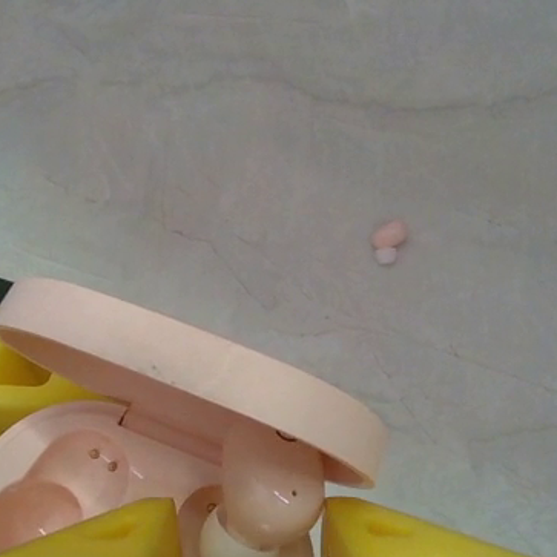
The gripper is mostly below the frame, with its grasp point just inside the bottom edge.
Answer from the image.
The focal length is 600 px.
Measured from the fingertips, the earbud near <272, 473> is 1.5 centimeters away.
The horizontal offset in the image from the tool tip to the pale pink charging case near <85, 458> is 2.8 centimeters to the left.
The approach-axis offset between the TCP and the pale pink charging case near <85, 458> is 1.4 centimeters.
